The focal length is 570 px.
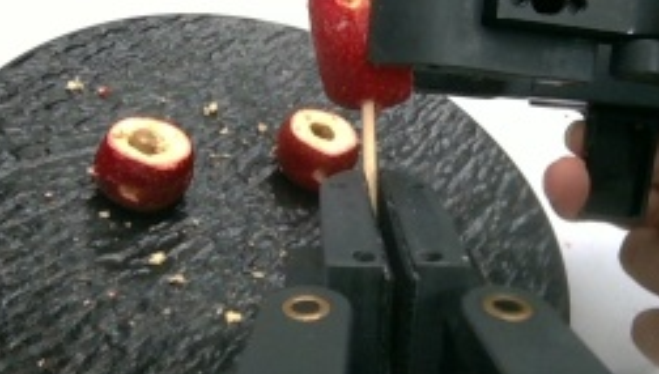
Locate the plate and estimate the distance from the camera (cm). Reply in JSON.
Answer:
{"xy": [22, 252], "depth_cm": 15.2}

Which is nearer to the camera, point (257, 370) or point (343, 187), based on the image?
point (257, 370)

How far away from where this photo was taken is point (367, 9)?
3.96 inches

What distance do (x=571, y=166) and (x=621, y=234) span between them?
14.1cm

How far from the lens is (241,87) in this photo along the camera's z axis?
0.239m

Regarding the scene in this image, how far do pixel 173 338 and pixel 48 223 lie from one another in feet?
0.169

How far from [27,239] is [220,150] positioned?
0.077 m

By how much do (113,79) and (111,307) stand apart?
0.099m

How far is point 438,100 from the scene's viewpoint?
0.846 feet

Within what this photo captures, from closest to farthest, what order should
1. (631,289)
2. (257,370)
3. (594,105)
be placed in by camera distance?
(257,370)
(594,105)
(631,289)

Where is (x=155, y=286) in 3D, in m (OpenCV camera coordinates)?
(-0.051, 0.029, 0.163)

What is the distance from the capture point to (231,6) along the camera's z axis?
309 mm

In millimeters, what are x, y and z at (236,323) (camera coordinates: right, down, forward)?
(-27, 39, 164)

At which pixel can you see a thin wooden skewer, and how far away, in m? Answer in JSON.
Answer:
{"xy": [370, 147], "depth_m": 0.113}

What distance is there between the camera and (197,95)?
22.8 centimetres

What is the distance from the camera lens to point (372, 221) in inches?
3.55

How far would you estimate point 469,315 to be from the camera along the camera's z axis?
6.9 centimetres

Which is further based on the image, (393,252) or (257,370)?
(393,252)

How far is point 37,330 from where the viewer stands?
5.37 inches
